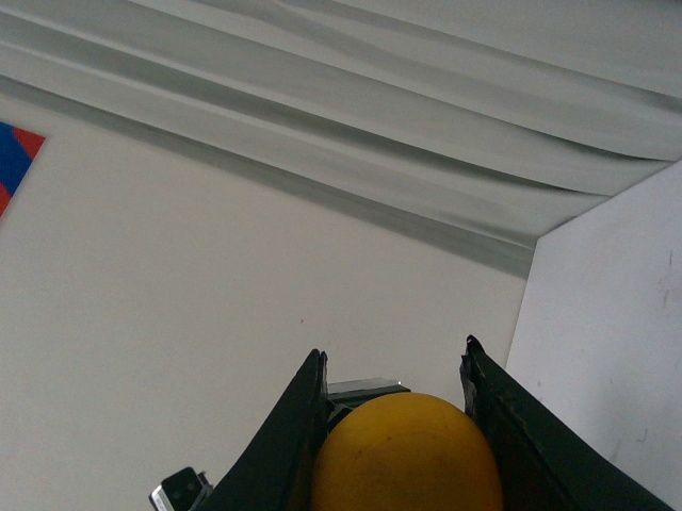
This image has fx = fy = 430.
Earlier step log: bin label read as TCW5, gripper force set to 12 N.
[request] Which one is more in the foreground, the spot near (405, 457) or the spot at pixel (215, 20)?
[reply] The spot near (405, 457)
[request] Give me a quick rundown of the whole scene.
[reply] The view is tilted, with dark gripper jaws at the bottom around a rounded orange-yellow item. Behind them are plain off-white surfaces meeting at a corner, with draped pale fabric across the top. A bit of red and blue shows at the left edge, and a small black and silver piece sits near the bottom left.
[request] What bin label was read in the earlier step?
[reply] TCW5
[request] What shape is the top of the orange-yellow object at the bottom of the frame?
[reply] Rounded, like a dome
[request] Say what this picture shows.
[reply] Two dark gripper fingers on either side of a rounded orange-yellow object, with plain pale surfaces and folded grey-white fabric behind them.
